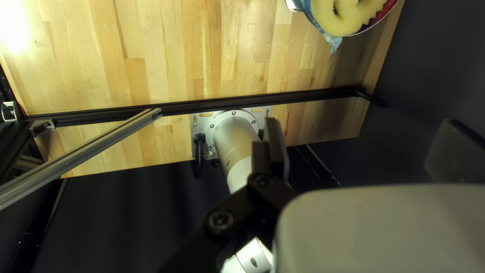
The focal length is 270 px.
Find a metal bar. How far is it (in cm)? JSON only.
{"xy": [68, 118], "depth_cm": 49.2}
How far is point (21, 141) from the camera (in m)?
0.423
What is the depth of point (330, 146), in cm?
88.3
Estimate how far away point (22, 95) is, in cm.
46.3
